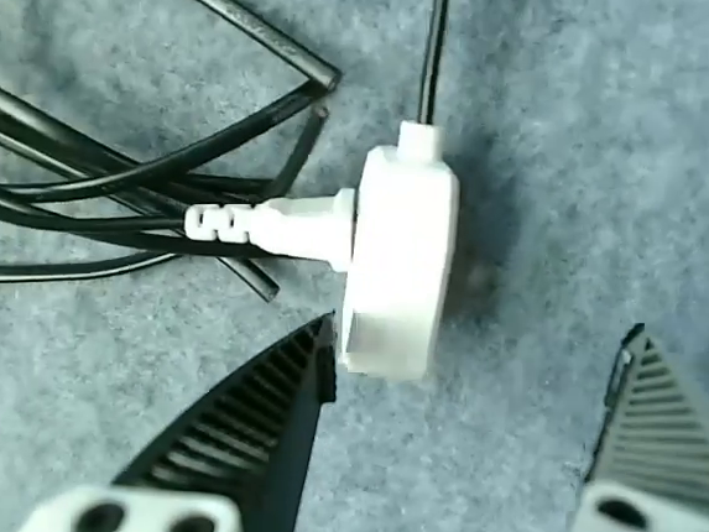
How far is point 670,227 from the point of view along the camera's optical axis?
0.443ft

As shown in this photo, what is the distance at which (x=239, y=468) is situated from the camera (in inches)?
3.42

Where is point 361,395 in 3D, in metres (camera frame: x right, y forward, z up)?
(0.002, 0.163, -0.037)

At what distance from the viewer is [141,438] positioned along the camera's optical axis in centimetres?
18.0

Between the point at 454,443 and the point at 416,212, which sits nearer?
the point at 416,212

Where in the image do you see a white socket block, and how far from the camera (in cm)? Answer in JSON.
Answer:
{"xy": [399, 260], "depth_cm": 11.7}

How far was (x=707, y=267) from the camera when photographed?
13.7 cm

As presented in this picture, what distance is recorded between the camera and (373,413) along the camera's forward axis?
0.538 ft

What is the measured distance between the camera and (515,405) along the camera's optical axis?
15.6cm

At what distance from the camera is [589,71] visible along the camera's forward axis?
5.02 inches

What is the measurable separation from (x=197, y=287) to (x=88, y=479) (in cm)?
8.2

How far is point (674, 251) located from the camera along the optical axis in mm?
137

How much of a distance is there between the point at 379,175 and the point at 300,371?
0.043 m

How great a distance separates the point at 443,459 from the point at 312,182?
0.292ft

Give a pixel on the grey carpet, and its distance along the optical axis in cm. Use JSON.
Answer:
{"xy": [615, 105], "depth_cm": 12.9}

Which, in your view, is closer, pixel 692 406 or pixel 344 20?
pixel 692 406

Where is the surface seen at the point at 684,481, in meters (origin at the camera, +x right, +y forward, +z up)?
(0.047, 0.079, -0.030)

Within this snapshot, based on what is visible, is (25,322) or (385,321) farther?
(25,322)

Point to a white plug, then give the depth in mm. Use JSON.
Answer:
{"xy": [275, 222], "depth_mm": 125}

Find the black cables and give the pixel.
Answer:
(120, 167)

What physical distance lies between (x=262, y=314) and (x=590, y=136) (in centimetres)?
9.8
